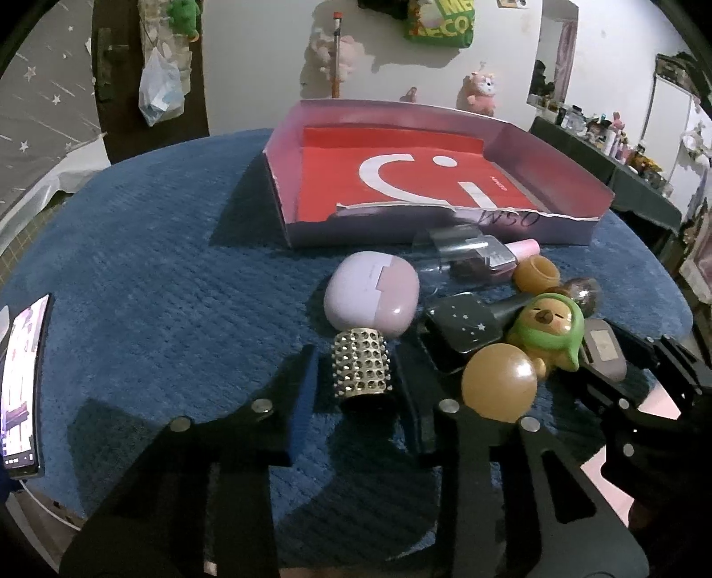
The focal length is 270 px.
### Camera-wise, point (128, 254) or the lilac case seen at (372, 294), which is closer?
The lilac case seen at (372, 294)

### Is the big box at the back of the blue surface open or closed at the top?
Open at the top

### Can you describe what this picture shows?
Black gripper jaws reach over a round blue surface holding assorted small objects and a shallow pink and red box, with a cluttered room behind.

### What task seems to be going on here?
A gripper seems to be picking up or moving a small item from a group of objects on a blue surface.

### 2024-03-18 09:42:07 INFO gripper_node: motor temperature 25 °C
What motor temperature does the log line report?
25 °C

